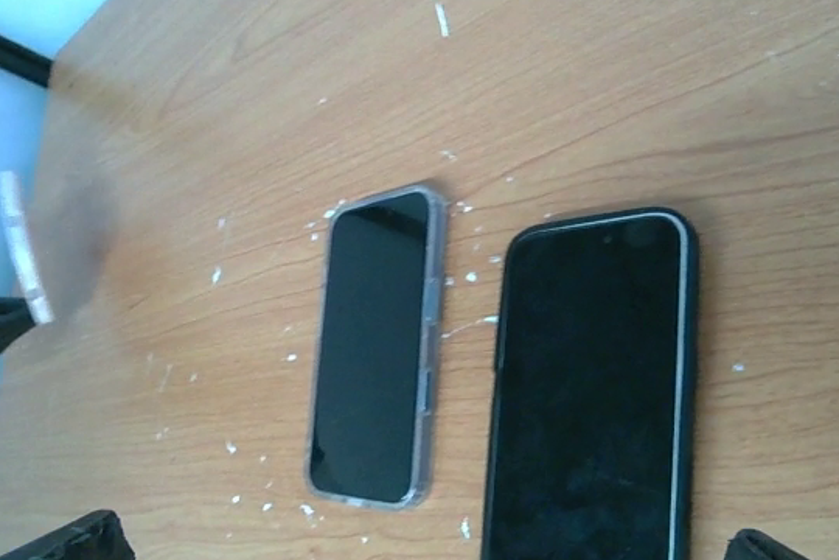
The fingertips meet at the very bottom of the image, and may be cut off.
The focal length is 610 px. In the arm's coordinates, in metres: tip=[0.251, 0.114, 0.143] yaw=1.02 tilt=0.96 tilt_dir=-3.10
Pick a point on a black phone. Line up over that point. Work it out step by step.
Black phone: at (591, 448)
Spot straight below the gripper: (681, 521)
Gap right in the image ≈ -0.028 m
Gap up in the image ≈ 0.024 m
Image right, in the arm's axes = (cos(yaw), sin(yaw)) = (cos(1.02), sin(1.02)) = (0.523, 0.852)
Image up, in the arm's axes = (-sin(yaw), cos(yaw)) = (-0.852, 0.523)
Move = gap right × image right + gap up × image up = -0.028 × (0.523, 0.852) + 0.024 × (-0.852, 0.523) = (-0.035, -0.011) m
Target = tip + move = (0.251, 0.114) + (-0.035, -0.011) = (0.216, 0.103) m
Distance to move = √((-0.035)² + (-0.011)²) = 0.037 m
Already lined up (within 0.02 m)? 0.037 ≥ 0.02, so no
